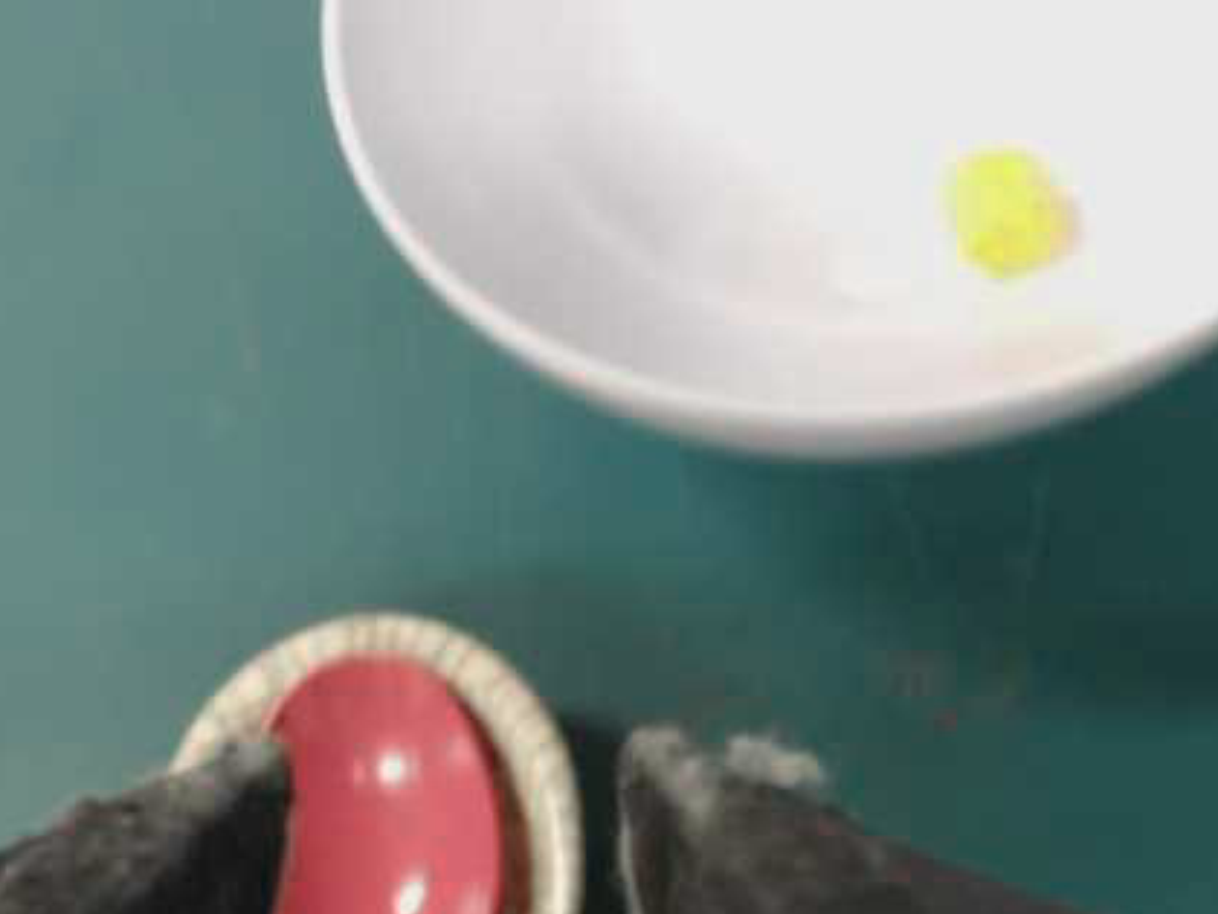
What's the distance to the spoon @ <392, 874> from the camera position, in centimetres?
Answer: ~26.3 centimetres
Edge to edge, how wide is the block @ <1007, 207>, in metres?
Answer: ~0.017 metres
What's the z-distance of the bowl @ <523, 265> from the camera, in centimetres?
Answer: ~27.2 centimetres
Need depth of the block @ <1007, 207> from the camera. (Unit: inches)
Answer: ~11.2 inches
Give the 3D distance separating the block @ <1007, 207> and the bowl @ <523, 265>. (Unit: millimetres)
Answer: ~76 millimetres
